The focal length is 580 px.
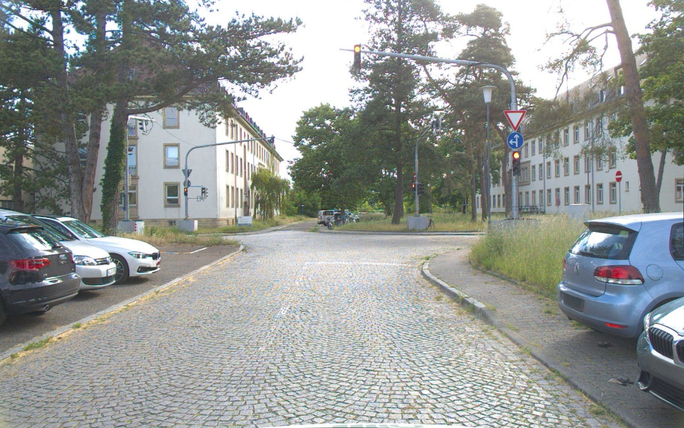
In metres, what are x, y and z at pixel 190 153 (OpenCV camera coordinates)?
(-14.65, -5.05, 53.72)

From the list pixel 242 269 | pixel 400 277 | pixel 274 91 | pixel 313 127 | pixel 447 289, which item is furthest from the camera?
pixel 313 127

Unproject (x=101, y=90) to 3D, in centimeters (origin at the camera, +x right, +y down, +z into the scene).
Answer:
(-909, -423, 2123)

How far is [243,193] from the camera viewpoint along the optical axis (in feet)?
226

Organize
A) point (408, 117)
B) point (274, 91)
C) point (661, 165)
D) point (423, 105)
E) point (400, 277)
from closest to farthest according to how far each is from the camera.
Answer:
point (400, 277) < point (274, 91) < point (423, 105) < point (408, 117) < point (661, 165)

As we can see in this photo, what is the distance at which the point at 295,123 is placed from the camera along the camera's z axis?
216ft

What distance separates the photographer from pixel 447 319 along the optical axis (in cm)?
843

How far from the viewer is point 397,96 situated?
45703 mm

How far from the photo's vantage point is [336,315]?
8.64 metres

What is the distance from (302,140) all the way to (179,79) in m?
42.6

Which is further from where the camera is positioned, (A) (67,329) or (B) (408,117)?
(B) (408,117)

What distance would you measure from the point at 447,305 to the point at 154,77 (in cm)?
1964

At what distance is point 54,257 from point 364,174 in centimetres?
3985

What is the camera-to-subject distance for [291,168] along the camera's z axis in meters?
64.5

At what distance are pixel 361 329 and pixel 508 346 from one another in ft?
6.18

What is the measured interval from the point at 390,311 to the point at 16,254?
5.34 m

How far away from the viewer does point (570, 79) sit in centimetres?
2655

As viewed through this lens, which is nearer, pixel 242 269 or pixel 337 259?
pixel 242 269

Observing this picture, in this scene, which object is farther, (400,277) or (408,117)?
(408,117)

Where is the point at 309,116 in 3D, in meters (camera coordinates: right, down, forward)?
(-4.19, -9.92, 63.66)

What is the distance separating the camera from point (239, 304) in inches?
385

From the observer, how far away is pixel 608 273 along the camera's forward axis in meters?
6.28

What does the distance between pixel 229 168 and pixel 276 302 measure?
51562 millimetres
